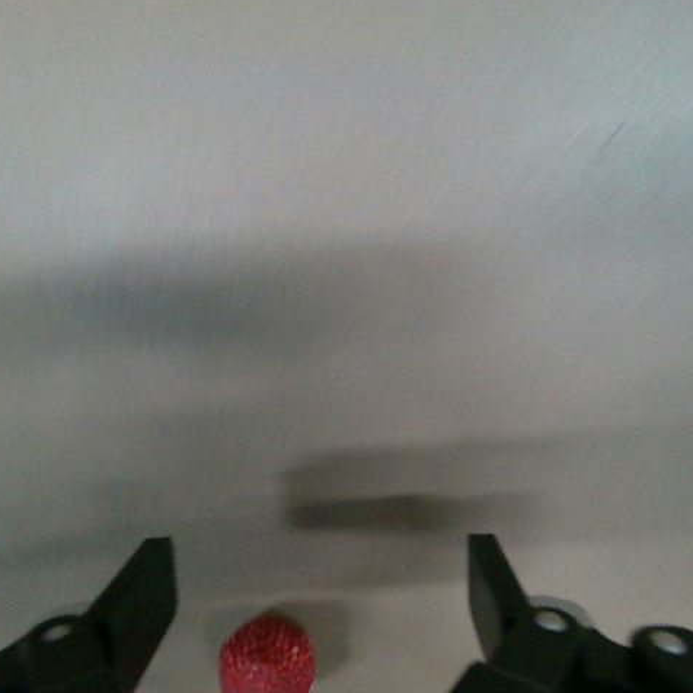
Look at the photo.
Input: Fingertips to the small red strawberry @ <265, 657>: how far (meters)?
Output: 0.057 m from the fingertips.
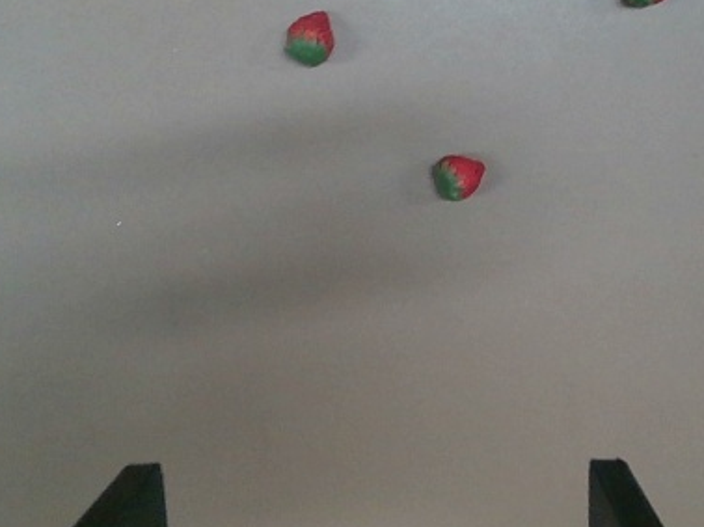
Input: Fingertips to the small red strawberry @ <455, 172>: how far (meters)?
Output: 0.356 m from the fingertips.
